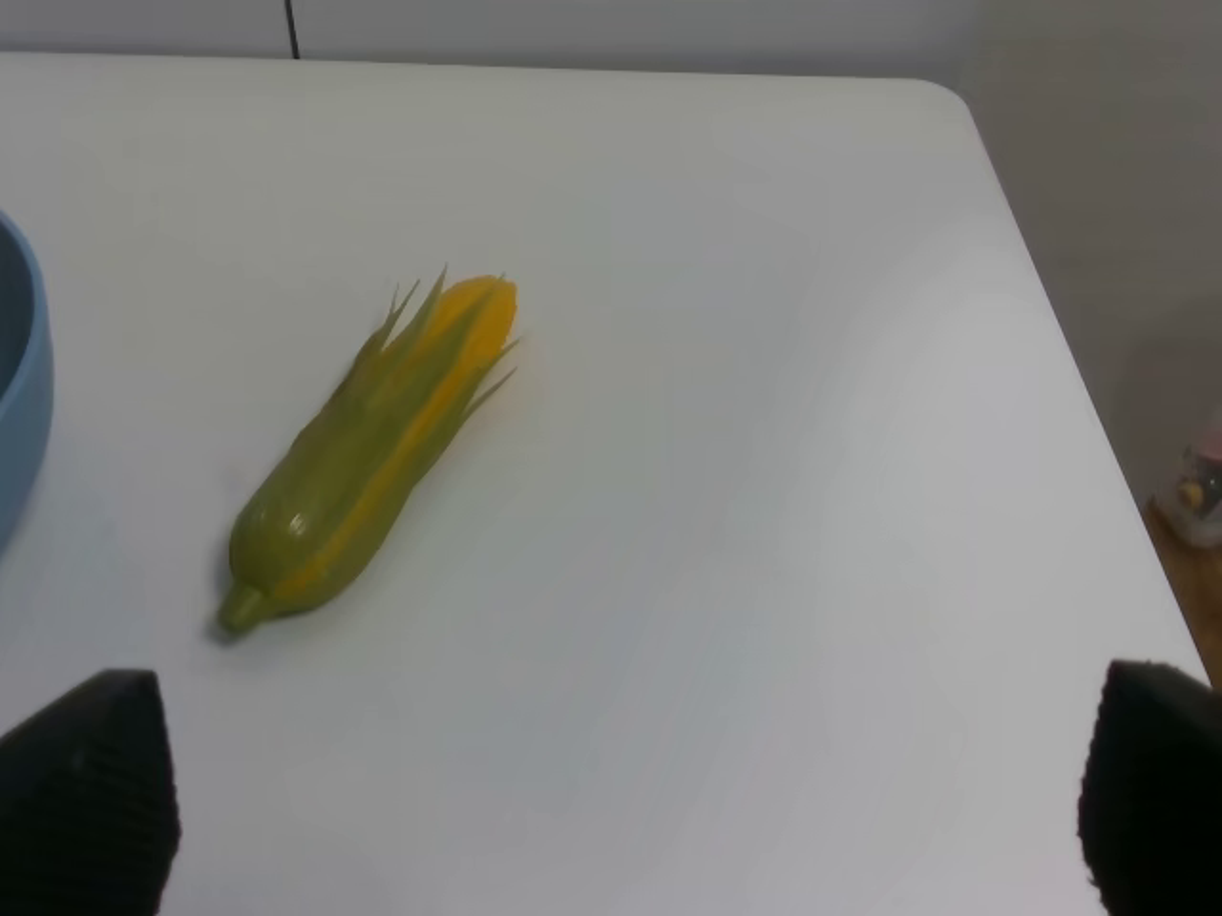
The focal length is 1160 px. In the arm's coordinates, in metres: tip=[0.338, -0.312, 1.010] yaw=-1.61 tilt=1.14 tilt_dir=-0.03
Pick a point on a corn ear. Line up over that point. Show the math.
Corn ear: at (373, 455)
Where the gripper would land: below the image
Error right in the image ~ -0.087 m
Error up in the image ~ 0.248 m
Image right, in the arm's axes = (cos(yaw), sin(yaw)) = (cos(-1.61), sin(-1.61)) = (-0.039, -0.999)
Image up, in the arm's axes = (-sin(yaw), cos(yaw)) = (0.999, -0.039)
Move = error right * image right + error up * image up = -0.087 * (-0.039, -0.999) + 0.248 * (0.999, -0.039) = (0.251, 0.077) m
New position = tip + move = (0.338, -0.312) + (0.251, 0.077) = (0.589, -0.235) m
Distance to move = sqrt(0.251**2 + 0.077**2) = 0.263 m
Lined up already (within 0.02 m)? 0.263 >= 0.02, so no
